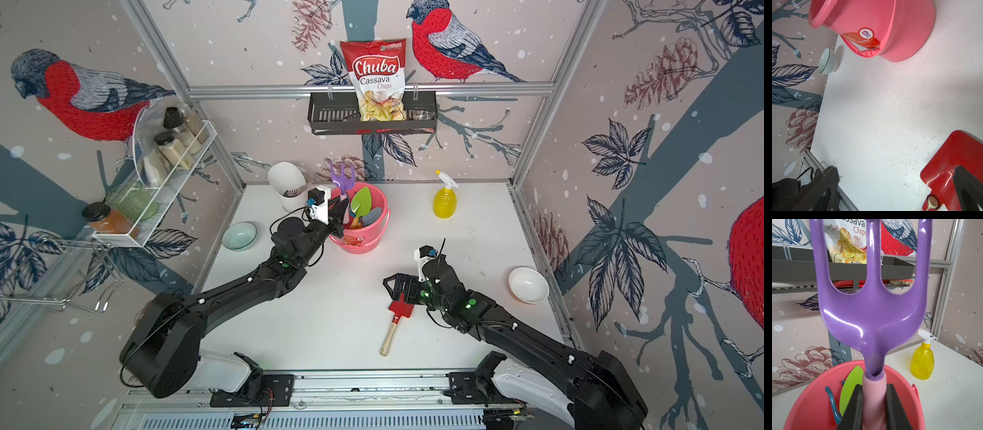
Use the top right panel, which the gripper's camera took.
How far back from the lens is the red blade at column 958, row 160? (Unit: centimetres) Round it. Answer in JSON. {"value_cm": 15}
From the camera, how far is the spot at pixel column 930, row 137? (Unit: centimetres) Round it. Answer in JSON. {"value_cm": 20}
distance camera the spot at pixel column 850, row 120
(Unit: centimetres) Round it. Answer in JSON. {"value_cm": 42}
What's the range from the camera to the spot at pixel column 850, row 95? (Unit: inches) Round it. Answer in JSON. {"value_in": 18}
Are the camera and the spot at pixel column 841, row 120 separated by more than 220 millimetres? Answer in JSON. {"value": true}
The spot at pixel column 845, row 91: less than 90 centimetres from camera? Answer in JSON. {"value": true}
